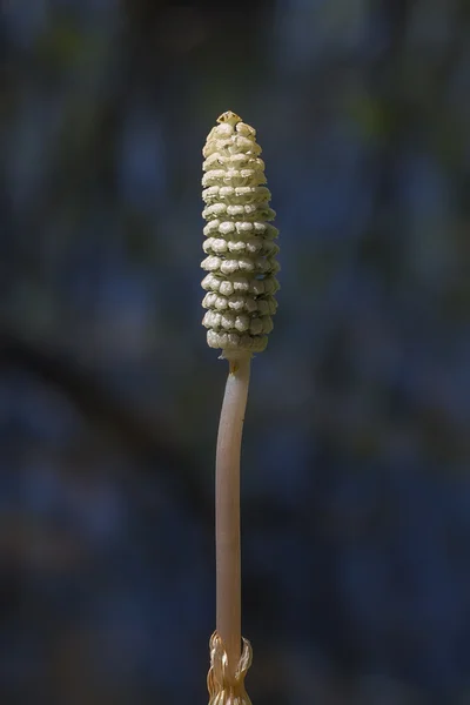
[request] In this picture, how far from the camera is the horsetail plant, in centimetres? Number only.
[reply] 15.2
